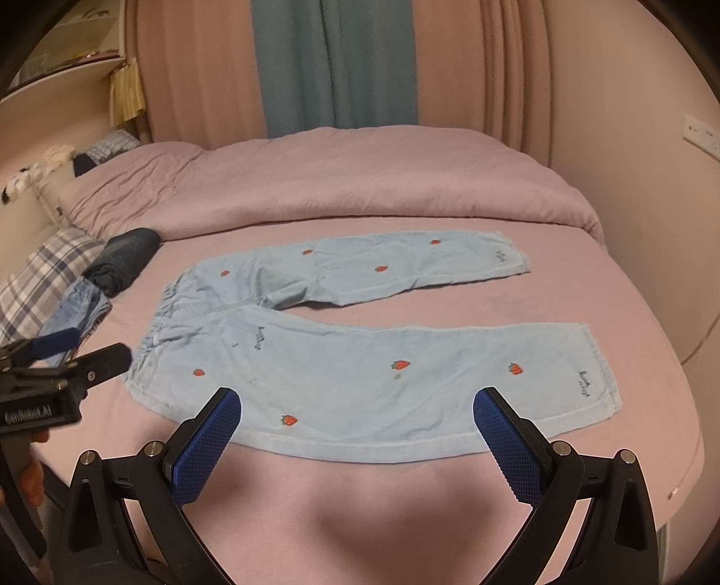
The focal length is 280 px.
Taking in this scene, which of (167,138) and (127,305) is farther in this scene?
(167,138)

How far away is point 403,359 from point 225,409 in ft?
0.803

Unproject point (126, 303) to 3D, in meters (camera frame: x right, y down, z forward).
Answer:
(-0.536, -0.011, 0.462)

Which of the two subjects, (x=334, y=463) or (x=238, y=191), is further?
(x=238, y=191)

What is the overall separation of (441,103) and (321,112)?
577mm

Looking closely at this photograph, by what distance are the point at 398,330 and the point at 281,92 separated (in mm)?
1278

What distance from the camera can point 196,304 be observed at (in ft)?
1.351

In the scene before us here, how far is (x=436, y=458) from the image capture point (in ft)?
0.749

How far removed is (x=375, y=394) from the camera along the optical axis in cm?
28.7

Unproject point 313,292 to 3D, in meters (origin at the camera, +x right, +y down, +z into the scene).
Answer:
(-0.068, -0.023, 0.396)

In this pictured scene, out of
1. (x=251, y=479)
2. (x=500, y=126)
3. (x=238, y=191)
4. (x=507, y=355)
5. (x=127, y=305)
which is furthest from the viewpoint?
(x=500, y=126)

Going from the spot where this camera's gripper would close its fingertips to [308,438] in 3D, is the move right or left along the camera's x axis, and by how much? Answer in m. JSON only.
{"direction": "left", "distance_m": 0.054}

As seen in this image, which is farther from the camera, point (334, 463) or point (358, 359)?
point (358, 359)

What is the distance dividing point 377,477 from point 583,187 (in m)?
1.426

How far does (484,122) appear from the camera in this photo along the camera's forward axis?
1056mm

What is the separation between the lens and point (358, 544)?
17.5 centimetres

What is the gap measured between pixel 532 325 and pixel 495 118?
1264 millimetres

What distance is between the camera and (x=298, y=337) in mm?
353

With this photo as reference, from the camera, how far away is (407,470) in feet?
0.737

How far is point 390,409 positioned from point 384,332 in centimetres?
10.8

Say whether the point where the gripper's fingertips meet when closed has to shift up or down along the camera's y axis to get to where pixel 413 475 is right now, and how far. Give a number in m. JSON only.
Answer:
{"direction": "down", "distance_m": 0.120}

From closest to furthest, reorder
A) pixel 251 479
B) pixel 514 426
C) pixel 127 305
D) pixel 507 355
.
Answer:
1. pixel 514 426
2. pixel 251 479
3. pixel 507 355
4. pixel 127 305

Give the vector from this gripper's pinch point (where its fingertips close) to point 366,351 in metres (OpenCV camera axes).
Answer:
(0.006, 0.016, 0.202)

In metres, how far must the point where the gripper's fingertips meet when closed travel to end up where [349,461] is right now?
0.153

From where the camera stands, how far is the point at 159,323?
38.9 cm

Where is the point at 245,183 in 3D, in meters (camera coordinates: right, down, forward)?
(-0.331, -0.359, 0.684)

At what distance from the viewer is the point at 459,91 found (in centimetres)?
96.0
